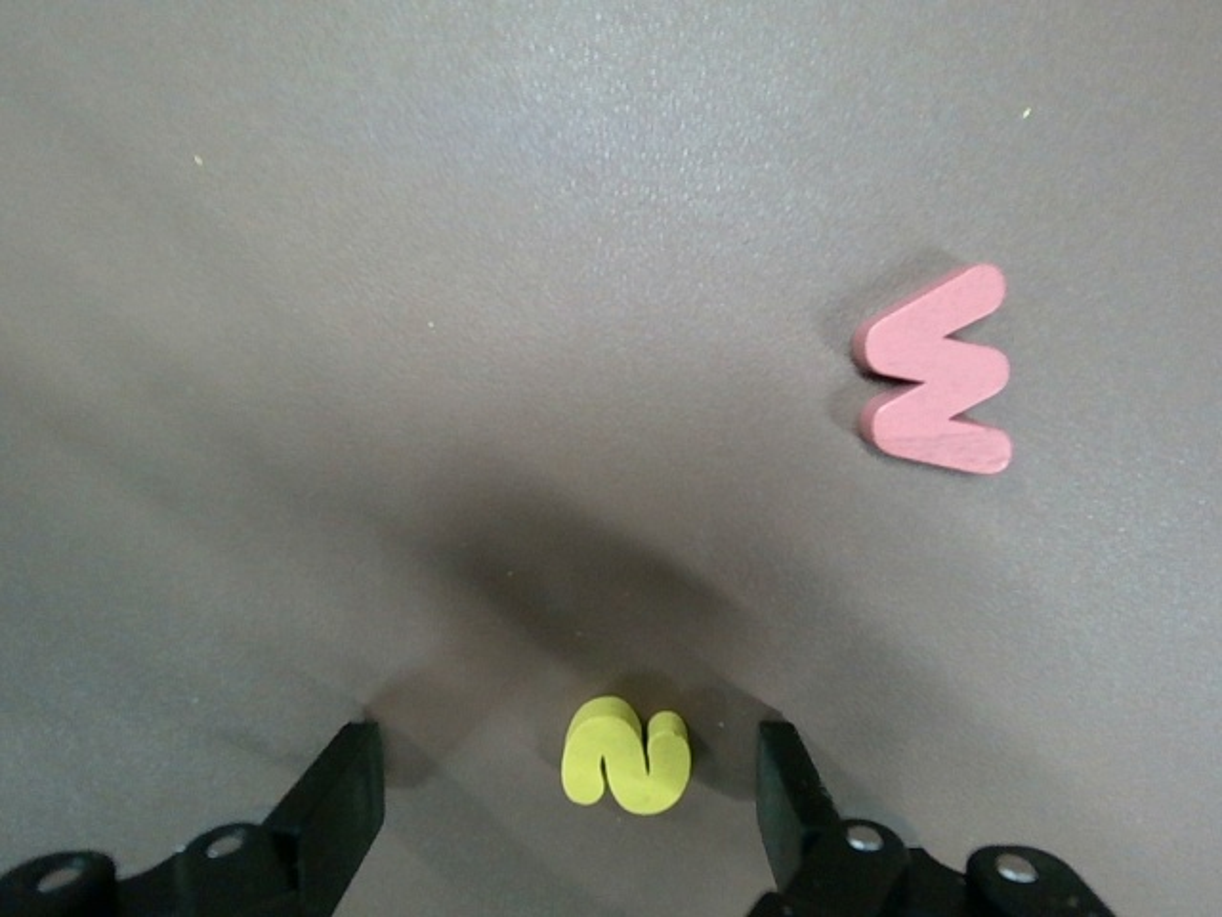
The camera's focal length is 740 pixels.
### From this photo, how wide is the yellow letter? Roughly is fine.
~24 mm

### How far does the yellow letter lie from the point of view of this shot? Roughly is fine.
~140 mm

